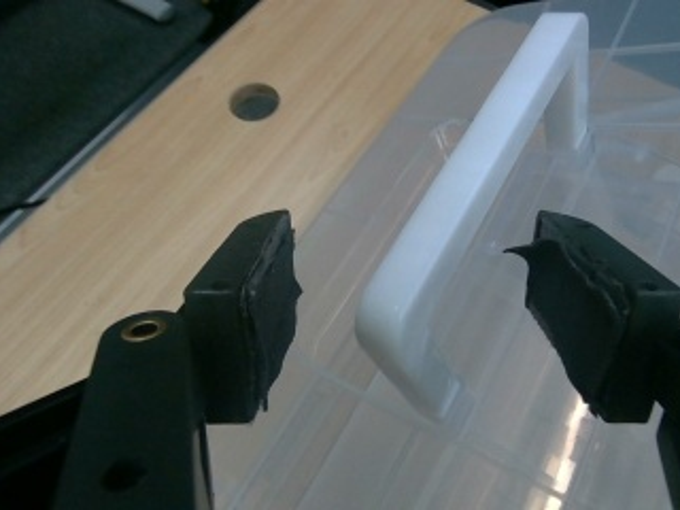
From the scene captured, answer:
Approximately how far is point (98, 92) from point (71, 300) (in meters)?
1.210

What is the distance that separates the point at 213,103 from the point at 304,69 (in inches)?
3.91

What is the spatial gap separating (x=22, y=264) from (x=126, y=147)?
0.438 feet

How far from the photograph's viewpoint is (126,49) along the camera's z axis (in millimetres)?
1445

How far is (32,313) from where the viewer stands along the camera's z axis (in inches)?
15.10

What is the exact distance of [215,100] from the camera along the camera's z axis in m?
0.470

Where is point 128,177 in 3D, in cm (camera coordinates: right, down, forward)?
(-19.0, -7.0, 43.5)

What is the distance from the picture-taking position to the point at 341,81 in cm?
47.4

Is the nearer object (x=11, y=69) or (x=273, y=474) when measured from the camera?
(x=273, y=474)

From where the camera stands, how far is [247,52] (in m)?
0.497

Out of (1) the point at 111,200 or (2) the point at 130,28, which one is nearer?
(1) the point at 111,200

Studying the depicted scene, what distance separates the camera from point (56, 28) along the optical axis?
58.39 inches

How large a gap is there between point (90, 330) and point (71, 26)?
1.485 meters

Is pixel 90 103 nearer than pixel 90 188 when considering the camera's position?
No

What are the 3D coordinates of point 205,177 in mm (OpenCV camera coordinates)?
(-121, -71, 431)

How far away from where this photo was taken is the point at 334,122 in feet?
1.483

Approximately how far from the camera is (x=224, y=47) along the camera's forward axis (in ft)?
1.645
